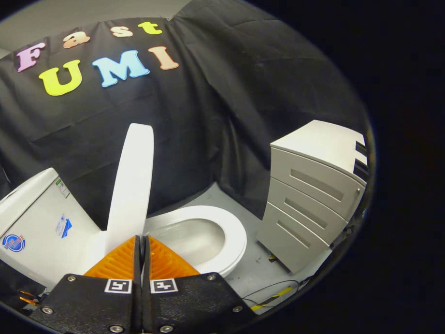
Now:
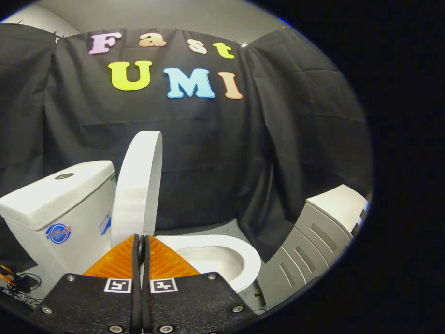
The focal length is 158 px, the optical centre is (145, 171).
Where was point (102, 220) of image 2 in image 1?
[57, 223]
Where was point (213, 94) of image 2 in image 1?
[148, 71]
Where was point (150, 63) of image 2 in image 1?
[77, 61]
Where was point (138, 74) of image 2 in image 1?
[69, 75]
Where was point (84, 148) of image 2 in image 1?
[41, 162]
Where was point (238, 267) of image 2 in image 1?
[221, 239]
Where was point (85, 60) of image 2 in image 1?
[16, 78]
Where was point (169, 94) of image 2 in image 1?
[103, 83]
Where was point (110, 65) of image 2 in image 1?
[40, 75]
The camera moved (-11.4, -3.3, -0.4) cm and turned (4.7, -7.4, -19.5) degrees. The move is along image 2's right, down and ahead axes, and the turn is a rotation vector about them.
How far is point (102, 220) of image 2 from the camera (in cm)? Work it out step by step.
Match in image 1: (57, 223)
Lens distortion: too large to triangulate
Estimated depth ≈ 36.7 cm
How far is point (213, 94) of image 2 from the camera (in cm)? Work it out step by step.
Match in image 1: (148, 71)
Lens distortion: too large to triangulate
Estimated depth ≈ 101.8 cm
